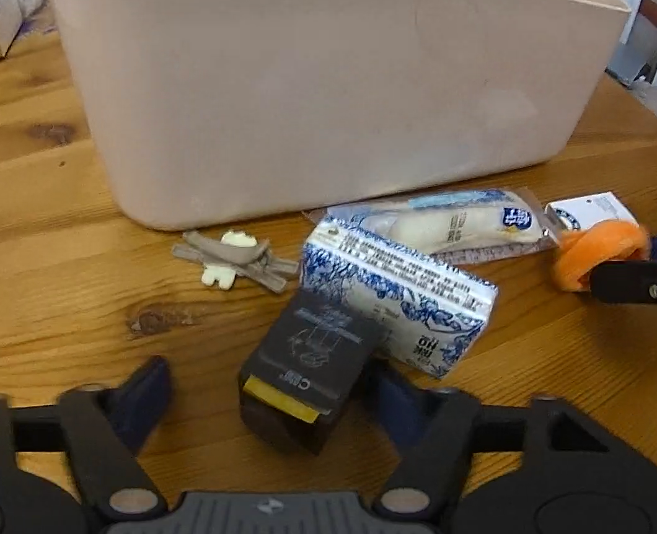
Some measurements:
Input: Measure the straight-line distance from the small twig-like ornament at (233, 261) to the wrapped snack bar at (450, 223). Tell me briefly.
Output: Roughly 9.5 centimetres in a straight line.
Input: How far back from the lens is the surface at (205, 266)? Tell me briefly.
Output: Roughly 19.1 centimetres from the viewpoint.
Input: Looking at this photo, what's the depth of the small black box at (307, 372)? Tell me briefly.
Output: About 12.8 centimetres from the camera.
Input: Estimate how far from the lens the beige plastic bin at (332, 69) is. Answer in a sentence.
Output: That's 14.7 centimetres.
Input: What's the distance from my viewpoint to the small twig-like ornament at (233, 261)? Answer in a sentence.
Output: It's roughly 19.0 centimetres from the lens.
